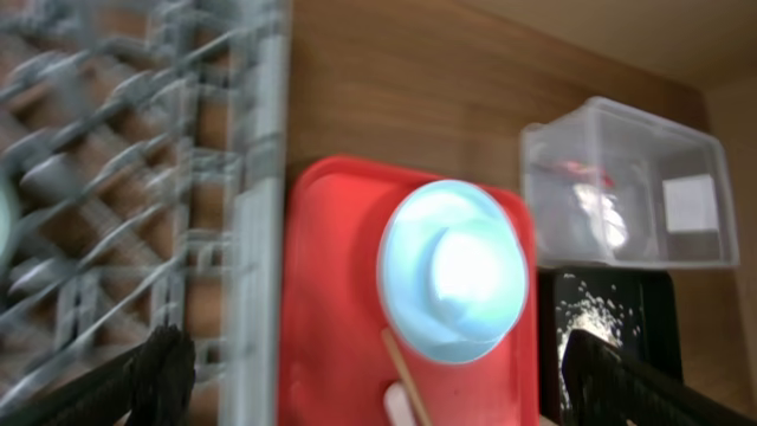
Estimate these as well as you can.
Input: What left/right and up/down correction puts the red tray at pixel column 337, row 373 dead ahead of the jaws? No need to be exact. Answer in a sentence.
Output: Relative to where the gripper currently aims, the red tray lies 1 in left and 8 in down.
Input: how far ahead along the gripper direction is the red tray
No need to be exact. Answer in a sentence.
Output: Along where the gripper points, the separation between its tips and the red tray is 7 in.
